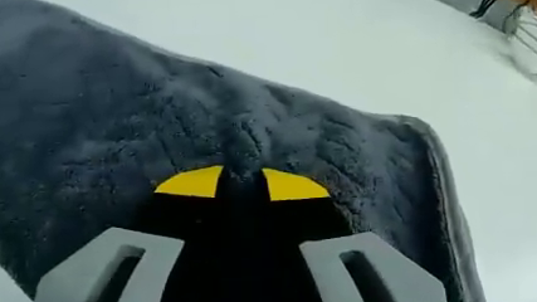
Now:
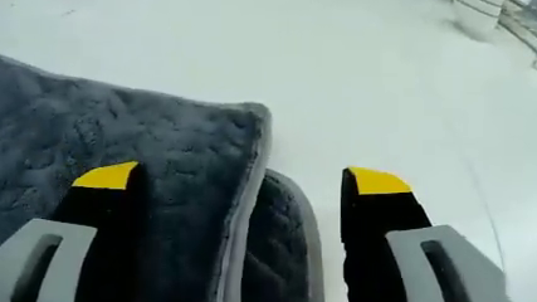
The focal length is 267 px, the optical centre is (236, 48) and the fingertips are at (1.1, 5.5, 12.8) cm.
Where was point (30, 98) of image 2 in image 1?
[153, 81]
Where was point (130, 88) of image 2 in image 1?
[282, 85]
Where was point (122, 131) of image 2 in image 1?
[297, 137]
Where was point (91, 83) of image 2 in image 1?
[229, 71]
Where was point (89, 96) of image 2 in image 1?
[240, 88]
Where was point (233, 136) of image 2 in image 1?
[400, 149]
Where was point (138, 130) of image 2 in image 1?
[313, 137]
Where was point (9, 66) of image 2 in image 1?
[100, 32]
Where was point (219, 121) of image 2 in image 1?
[385, 133]
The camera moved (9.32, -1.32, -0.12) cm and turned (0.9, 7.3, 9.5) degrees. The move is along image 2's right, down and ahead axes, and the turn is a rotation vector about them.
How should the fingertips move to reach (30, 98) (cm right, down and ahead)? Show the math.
Same point in image 1: (153, 81)
Lens distortion: too large to triangulate
Estimated depth ≈ 16.7 cm
Right of the camera ≈ -16.8 cm
Down from the camera ≈ 4.1 cm
Offset = (right, down, depth) − fingertips = (-16.8, 4.1, 16.7) − (1.1, 5.5, 12.8) = (-17.9, -1.4, 3.9) cm
Between the fingers? no
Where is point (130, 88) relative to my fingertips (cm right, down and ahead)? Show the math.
Same point in image 1: (282, 85)
Lens distortion: small
Without the rotation = (282, 85) rotated by (-0.9, -7.3, -9.5) degrees = (253, 83)
Disparity in x = 253 − 130 = 123 px
Pixels from centre = 253 − 236 = 17 px
Depth = (focal length × move right − pixels from centre × move ahead) ÷ disparity = (267 × 9.32 − 17 × (-0.12)) ÷ 123 = (2488.44 − (-2.04)) ÷ 123 = 2490.48 ÷ 123 = 20.2 cm
Right of the camera ≈ -8.6 cm
Down from the camera ≈ 3.2 cm
Offset = (right, down, depth) − fingertips = (-8.6, 3.2, 20.2) − (1.1, 5.5, 12.8) = (-9.7, -2.3, 7.4) cm
Between the fingers? no
